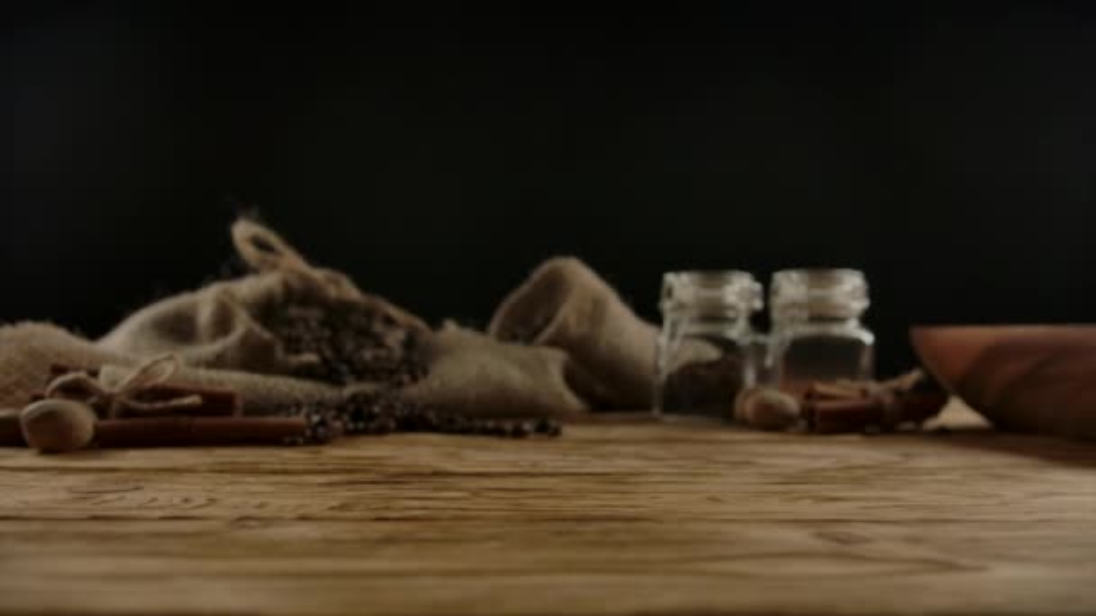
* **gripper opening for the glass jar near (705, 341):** 41 millimetres
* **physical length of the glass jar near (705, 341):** 58 millimetres
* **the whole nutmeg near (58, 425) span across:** 24 millimetres
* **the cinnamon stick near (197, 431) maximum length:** 73 millimetres
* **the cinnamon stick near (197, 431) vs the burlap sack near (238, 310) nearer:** the cinnamon stick
